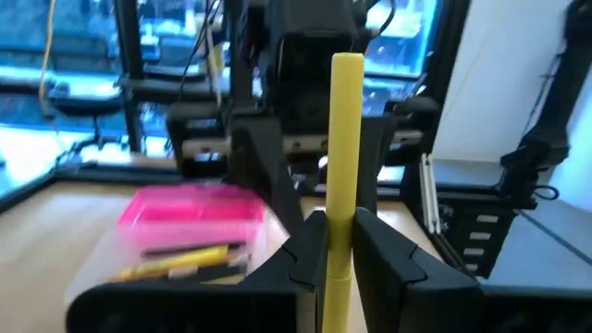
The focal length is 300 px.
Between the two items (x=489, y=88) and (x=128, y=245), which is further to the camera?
(x=489, y=88)

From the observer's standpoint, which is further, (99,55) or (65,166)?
(99,55)

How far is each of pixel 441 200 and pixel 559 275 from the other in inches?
59.81

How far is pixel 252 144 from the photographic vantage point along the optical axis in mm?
190

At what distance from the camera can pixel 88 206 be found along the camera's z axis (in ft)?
1.646

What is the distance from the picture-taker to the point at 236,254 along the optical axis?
39.9cm

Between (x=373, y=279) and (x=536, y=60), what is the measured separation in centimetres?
337.8

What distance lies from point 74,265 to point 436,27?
2.093 ft

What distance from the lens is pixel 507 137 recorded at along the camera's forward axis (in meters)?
2.836

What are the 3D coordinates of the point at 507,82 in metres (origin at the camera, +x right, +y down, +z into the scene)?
(1.861, -0.775, 2.642)

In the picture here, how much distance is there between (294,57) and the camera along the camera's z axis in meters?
0.190

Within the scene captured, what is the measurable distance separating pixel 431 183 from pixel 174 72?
0.779 metres

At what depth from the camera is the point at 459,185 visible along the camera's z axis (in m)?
0.667

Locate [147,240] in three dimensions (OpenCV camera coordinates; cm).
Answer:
(-20.7, 9.6, 40.6)

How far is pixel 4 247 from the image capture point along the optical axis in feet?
1.314

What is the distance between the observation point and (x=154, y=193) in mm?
479

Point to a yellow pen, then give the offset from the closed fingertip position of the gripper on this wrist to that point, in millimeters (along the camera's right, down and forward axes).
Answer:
(347, 139), offset (4, -28, -21)

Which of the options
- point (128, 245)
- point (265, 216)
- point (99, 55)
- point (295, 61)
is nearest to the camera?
point (295, 61)
